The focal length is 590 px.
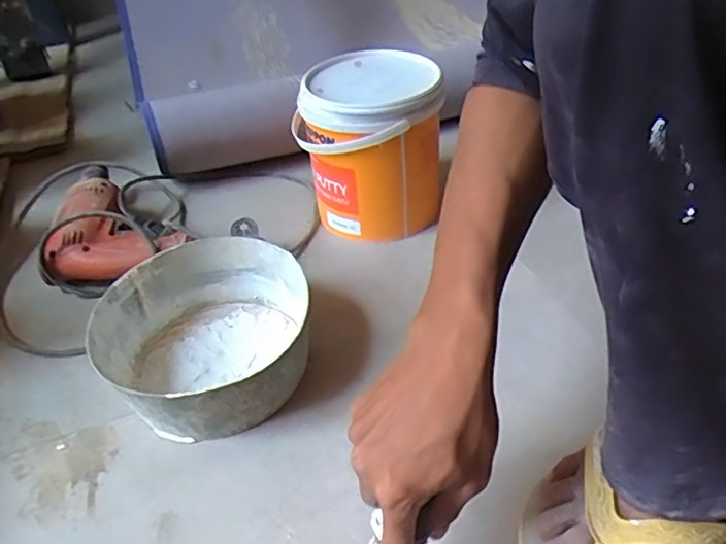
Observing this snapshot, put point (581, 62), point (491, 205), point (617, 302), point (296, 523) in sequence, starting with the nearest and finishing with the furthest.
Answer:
1. point (581, 62)
2. point (617, 302)
3. point (491, 205)
4. point (296, 523)

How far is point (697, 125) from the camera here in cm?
18.6

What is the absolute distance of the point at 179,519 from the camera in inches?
17.29

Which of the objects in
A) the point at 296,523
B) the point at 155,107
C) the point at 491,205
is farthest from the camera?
the point at 155,107

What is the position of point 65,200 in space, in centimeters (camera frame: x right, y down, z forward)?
(-37.6, -9.1, 74.4)

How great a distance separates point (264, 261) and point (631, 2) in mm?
452

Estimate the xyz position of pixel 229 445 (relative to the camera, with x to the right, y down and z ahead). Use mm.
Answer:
(-111, 144, 489)

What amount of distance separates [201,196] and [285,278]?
0.899 ft

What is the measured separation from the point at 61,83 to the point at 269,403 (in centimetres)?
99.6

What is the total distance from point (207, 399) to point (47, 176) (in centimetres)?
51.1

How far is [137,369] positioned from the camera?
21.54 inches

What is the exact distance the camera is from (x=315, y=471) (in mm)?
463

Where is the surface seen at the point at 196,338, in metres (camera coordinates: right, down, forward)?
(-0.165, 0.066, 0.582)

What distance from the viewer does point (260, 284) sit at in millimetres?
599

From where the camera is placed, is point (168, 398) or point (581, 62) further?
point (168, 398)

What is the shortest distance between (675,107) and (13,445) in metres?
0.55

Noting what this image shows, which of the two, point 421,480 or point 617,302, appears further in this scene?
point 421,480

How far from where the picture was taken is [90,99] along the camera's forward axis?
98.8 centimetres

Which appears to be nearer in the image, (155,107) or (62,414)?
(62,414)

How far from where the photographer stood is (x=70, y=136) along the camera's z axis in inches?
36.20

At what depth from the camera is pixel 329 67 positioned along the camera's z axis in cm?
66.6

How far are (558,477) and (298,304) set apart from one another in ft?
0.91

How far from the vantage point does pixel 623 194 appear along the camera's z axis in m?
0.21
